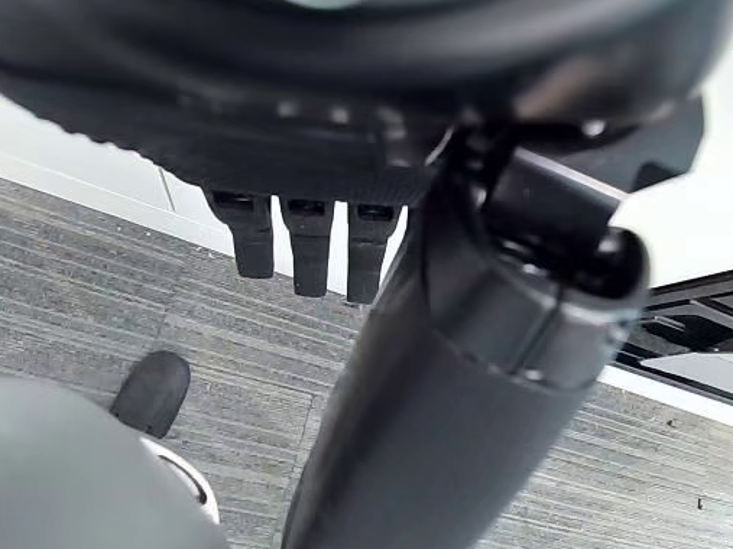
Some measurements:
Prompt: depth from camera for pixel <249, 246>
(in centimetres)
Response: 14

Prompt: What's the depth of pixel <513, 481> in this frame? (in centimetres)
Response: 7

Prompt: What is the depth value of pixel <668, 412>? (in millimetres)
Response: 770

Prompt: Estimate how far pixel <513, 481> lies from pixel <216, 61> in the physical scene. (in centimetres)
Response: 7

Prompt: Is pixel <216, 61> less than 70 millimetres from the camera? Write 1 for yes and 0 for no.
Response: 1

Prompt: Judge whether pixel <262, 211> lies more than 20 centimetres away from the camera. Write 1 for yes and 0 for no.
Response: 0

